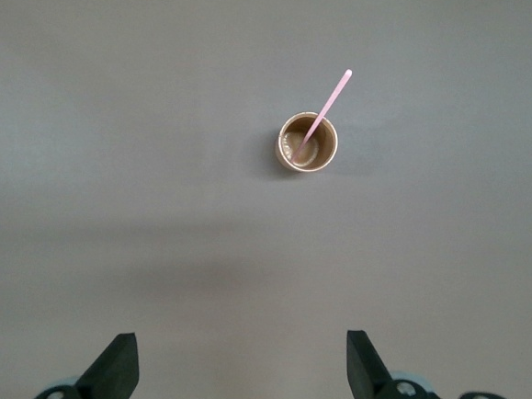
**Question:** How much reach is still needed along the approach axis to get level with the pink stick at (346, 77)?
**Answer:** 10.9 inches.

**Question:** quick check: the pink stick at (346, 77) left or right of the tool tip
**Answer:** Right, I think.

